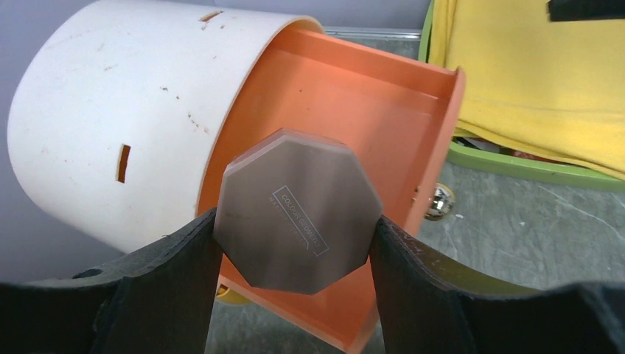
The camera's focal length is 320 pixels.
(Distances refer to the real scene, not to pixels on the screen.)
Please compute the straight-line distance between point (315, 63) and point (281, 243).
Best guess: 18.6 centimeters.
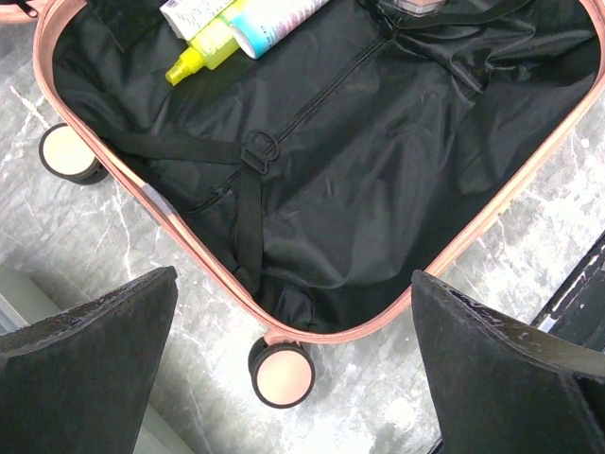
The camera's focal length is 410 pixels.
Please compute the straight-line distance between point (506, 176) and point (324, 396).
Best guess: 26.0 centimeters.
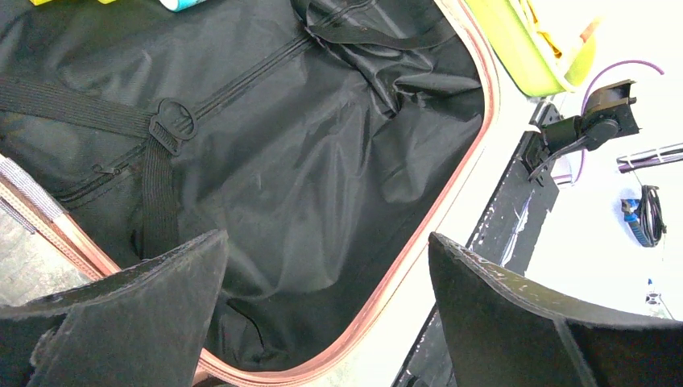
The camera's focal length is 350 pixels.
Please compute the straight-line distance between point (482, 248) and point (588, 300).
Best guess: 31.3 centimeters.
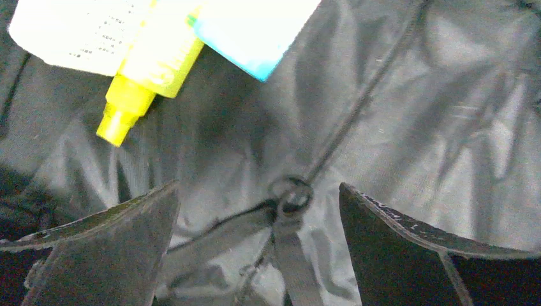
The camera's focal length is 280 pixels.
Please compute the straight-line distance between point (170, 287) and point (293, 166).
Best guess: 11.9 centimeters.
